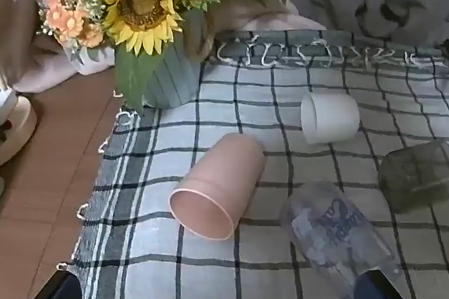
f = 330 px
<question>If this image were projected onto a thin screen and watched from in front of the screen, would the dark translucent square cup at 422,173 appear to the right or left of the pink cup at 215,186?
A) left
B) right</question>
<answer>B) right</answer>
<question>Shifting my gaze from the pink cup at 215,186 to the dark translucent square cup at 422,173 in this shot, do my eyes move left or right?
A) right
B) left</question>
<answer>A) right</answer>
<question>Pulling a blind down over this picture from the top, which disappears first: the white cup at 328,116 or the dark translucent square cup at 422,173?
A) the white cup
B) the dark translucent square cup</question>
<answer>A) the white cup</answer>
